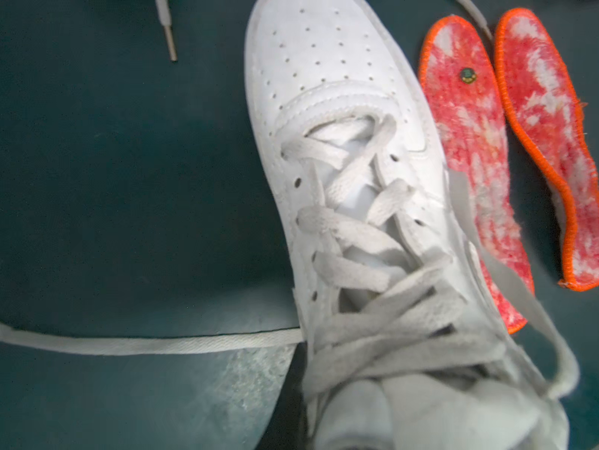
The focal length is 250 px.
**Which sits closer to the camera, the surface at x=576, y=32 or the surface at x=22, y=142, in this frame? Tell me briefly.**
That's the surface at x=22, y=142.

**Compare the depth of the surface at x=266, y=158 and the surface at x=136, y=318; which is closer to the camera? Tell me briefly.**
It's the surface at x=266, y=158.

**The surface at x=525, y=62: less than 40 cm from camera?**
Yes.

